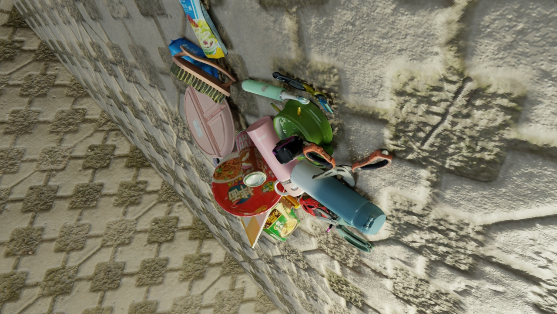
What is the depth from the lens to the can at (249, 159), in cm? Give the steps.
Edge pixels: (245, 130), (255, 187)
True span across the line of sight ≈ 14.4 cm
Apparent span = √((255 - 245)² + (187 - 130)²) = 58 px
Focal length ≈ 400 px
Depth = focal length · true span / apparent span = 400 · 14.4 / 58 = 99.3 cm
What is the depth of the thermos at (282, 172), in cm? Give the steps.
Edge pixels: (255, 121), (301, 194)
True span across the line of sight ≈ 20.4 cm
Apparent span = √((301 - 255)² + (194 - 121)²) = 86 px
Depth = focal length · true span / apparent span = 400 · 20.4 / 86 = 94.9 cm
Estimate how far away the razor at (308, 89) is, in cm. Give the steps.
Edge pixels: (273, 72), (333, 111)
True span across the line of sight ≈ 12.8 cm
Apparent span = √((333 - 273)² + (111 - 72)²) = 72 px
Depth = focal length · true span / apparent span = 400 · 12.8 / 72 = 71.1 cm
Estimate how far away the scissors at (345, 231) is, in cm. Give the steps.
Edge pixels: (315, 216), (373, 247)
True span across the line of sight ≈ 15.6 cm
Apparent span = √((373 - 315)² + (247 - 216)²) = 66 px
Depth = focal length · true span / apparent span = 400 · 15.6 / 66 = 94.5 cm
